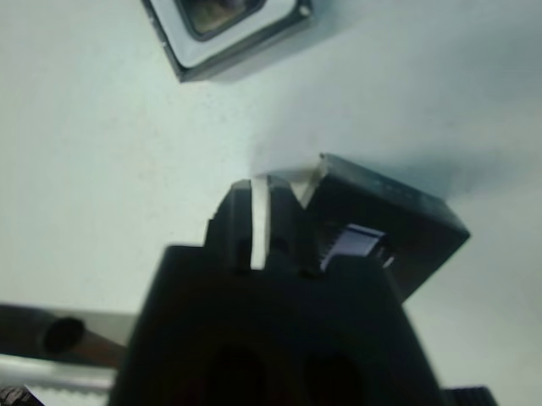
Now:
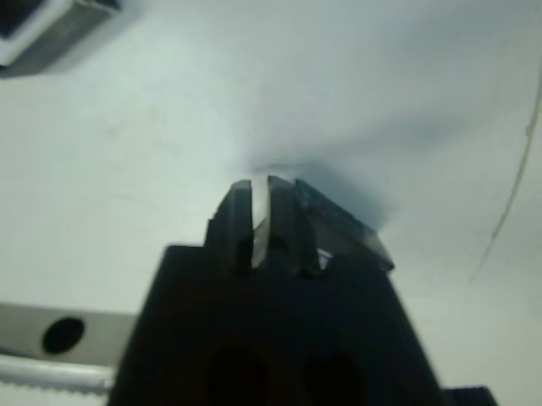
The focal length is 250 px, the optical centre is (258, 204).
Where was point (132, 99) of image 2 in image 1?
[281, 110]
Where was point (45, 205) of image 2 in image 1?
[151, 201]
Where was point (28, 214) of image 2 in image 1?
[130, 206]
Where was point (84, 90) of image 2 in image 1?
[231, 94]
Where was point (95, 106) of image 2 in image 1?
[237, 113]
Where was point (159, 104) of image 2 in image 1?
[310, 119]
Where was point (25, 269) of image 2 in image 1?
[109, 256]
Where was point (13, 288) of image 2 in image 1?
[90, 272]
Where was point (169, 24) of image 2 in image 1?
[353, 35]
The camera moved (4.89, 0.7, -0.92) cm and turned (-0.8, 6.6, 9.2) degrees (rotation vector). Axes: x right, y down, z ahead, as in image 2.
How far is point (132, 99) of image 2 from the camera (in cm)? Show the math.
Match in image 1: (281, 110)
Lens distortion: small
Without the rotation = (281, 110) rotated by (0.8, -6.6, -9.2) degrees = (237, 106)
Shift in x = 237 − 132 = 105 px
Pixels from centre = 237 − 258 = -21 px
Depth = (focal length × move right − pixels from centre × move ahead) / shift = (250 × 4.89 − (-21) × (-0.92)) / 105 = (1222.5 − 19.32) / 105 = 1203.18 / 105 = 11.5 cm
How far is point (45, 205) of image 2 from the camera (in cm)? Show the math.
Match in image 1: (151, 201)
Lens distortion: small
Without the rotation = (151, 201) rotated by (0.8, -6.6, -9.2) degrees = (116, 218)
Shift in x = 116 − 45 = 71 px
Pixels from centre = 116 − 258 = -142 px
Depth = (focal length × move right − pixels from centre × move ahead) / shift = (250 × 4.89 − (-142) × (-0.92)) / 71 = (1222.5 − 130.64) / 71 = 1091.86 / 71 = 15.4 cm
